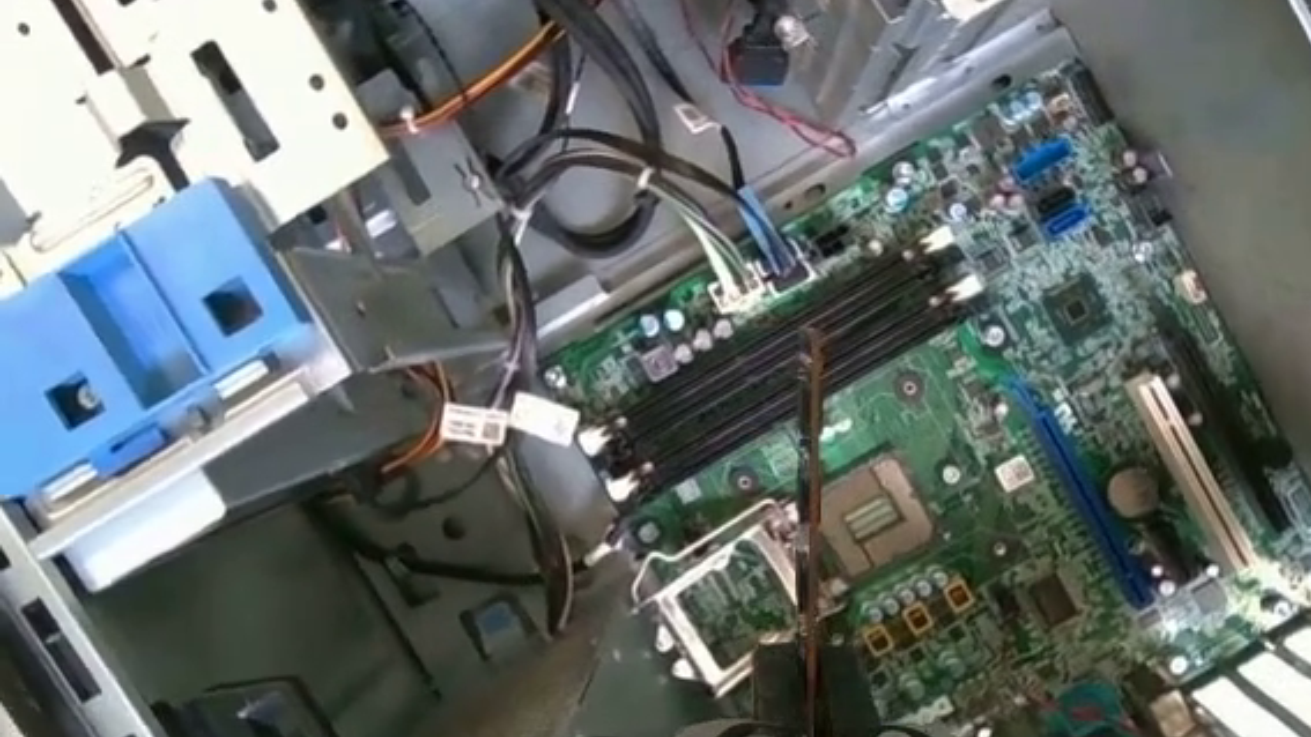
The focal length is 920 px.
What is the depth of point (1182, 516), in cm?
36.4
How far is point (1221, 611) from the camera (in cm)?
36.9
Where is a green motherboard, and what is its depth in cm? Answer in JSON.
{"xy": [1071, 509], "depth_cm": 36.4}
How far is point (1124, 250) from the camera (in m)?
0.353
